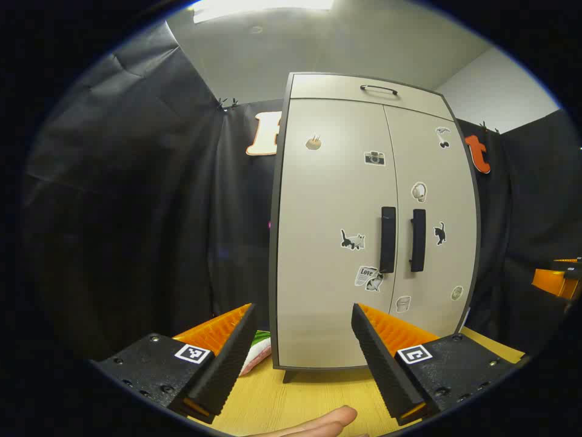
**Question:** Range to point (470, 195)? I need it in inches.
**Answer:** 14 in

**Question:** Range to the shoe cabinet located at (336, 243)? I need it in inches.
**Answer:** 15 in

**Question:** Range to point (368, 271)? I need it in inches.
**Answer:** 14 in

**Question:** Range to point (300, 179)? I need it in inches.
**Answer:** 15 in

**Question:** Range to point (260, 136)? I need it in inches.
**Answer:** 36 in

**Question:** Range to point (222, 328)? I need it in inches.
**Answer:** 4 in

